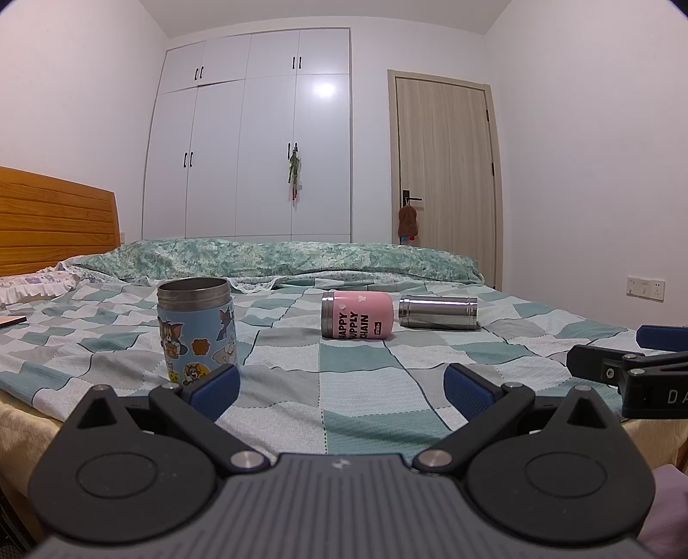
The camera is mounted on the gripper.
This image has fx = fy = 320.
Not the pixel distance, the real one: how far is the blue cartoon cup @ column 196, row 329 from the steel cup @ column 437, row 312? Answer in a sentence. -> They're about 0.43 m apart.
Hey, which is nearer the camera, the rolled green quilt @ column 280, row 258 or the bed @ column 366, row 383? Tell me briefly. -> Closer: the bed
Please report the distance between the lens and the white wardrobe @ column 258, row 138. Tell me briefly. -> Close to 2.21 m.
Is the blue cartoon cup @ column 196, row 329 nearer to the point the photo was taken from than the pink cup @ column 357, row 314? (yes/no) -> Yes
